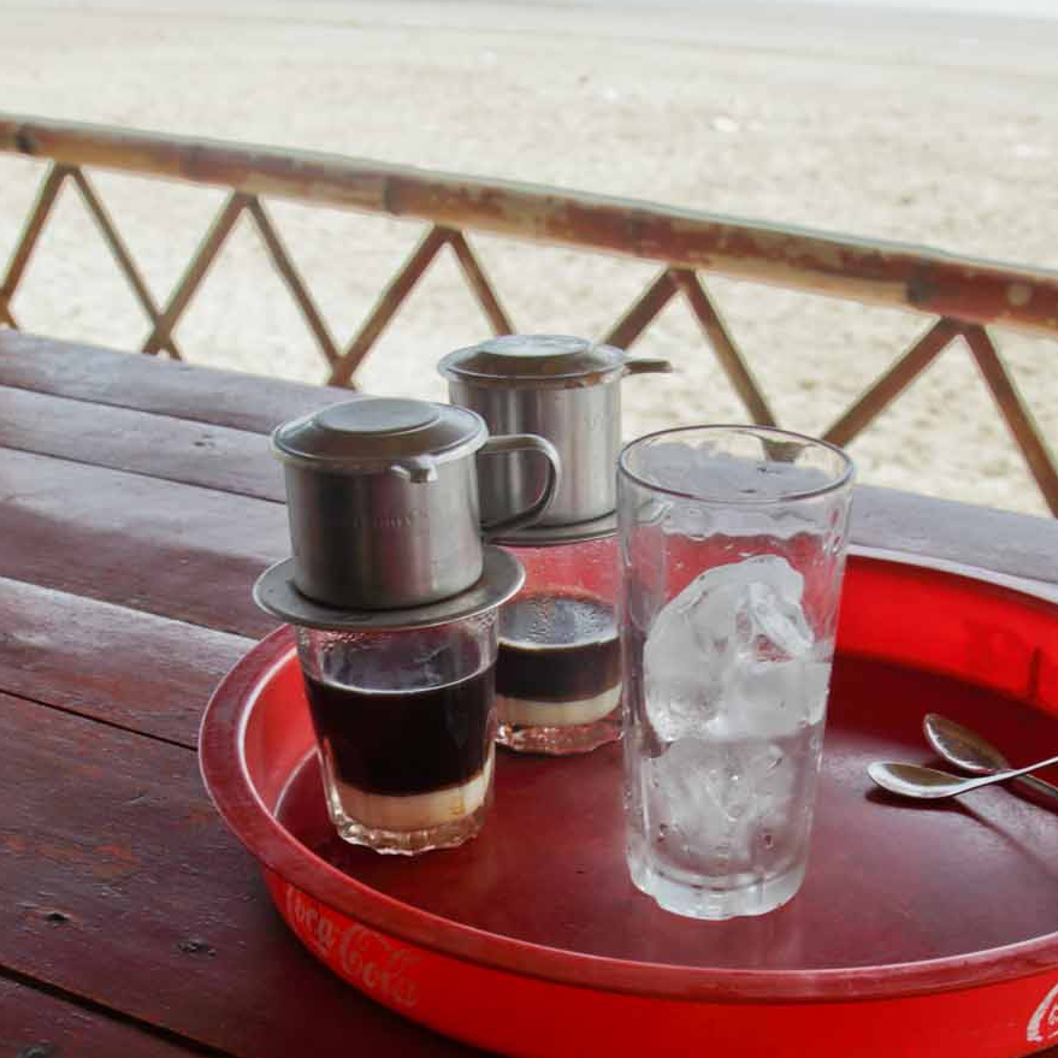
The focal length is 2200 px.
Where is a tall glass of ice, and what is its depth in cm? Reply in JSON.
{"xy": [725, 658], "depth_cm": 64.7}
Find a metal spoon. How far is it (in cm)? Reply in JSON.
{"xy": [956, 786], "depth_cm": 72.9}
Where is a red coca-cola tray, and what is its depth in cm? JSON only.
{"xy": [867, 902], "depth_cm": 66.9}
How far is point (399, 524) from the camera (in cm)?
64.0
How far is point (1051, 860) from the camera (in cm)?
69.6
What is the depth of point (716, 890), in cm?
65.8
